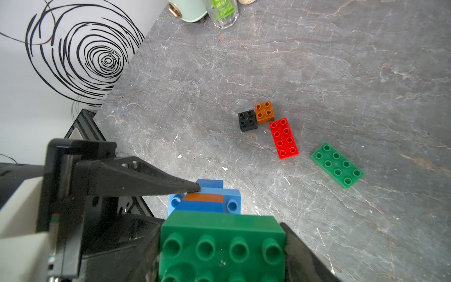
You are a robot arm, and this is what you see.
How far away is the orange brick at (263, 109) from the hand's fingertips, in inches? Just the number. 9.6
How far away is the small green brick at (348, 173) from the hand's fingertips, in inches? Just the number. 9.0
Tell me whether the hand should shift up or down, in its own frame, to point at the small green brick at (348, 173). down
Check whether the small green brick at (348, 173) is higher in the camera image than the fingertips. yes
